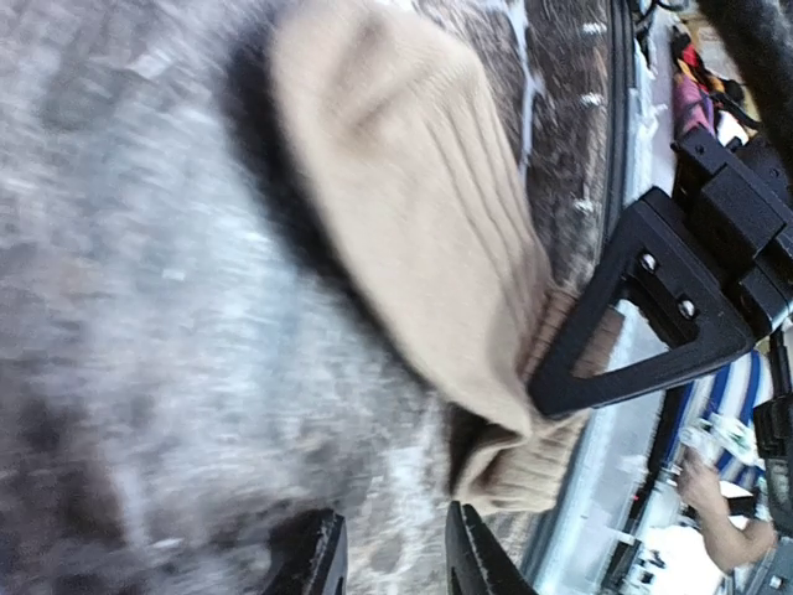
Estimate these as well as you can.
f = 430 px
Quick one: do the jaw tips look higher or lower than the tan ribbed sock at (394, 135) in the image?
lower
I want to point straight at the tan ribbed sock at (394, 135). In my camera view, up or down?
up
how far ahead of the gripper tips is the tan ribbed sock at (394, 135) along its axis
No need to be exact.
about 3 cm
